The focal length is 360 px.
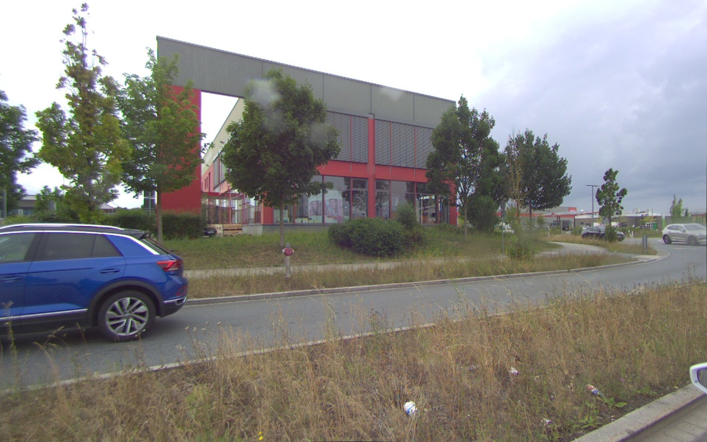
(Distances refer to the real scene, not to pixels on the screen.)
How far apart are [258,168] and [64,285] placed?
40.6 feet

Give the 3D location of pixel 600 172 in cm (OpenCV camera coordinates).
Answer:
(2004, -400, 2978)

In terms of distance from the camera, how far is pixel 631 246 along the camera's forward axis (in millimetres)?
22657

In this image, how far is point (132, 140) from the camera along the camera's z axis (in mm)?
13547

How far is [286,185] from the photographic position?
53.6 ft

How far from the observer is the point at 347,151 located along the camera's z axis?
2704cm

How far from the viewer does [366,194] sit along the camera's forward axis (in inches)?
1097

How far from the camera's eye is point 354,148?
27.4m

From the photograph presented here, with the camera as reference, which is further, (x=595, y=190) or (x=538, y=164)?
(x=595, y=190)

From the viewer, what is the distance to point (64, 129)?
7507 millimetres

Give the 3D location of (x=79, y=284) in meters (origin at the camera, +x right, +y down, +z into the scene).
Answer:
(-3.56, 0.75, 4.67)

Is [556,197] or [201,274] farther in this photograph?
[556,197]

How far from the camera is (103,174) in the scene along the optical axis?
7.73 m

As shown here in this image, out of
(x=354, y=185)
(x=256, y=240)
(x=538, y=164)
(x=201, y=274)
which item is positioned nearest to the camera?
(x=201, y=274)

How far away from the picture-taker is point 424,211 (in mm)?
35338

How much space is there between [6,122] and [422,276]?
14643 millimetres

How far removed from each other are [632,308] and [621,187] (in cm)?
2890

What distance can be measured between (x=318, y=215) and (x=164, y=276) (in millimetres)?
21511

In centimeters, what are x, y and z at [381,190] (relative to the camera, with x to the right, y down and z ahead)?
(230, -286, 3291)

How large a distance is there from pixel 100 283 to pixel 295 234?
16.1m

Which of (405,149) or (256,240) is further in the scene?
(405,149)

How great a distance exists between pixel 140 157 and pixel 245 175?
411 centimetres

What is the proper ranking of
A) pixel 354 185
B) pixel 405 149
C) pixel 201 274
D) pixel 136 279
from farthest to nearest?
pixel 354 185
pixel 405 149
pixel 201 274
pixel 136 279
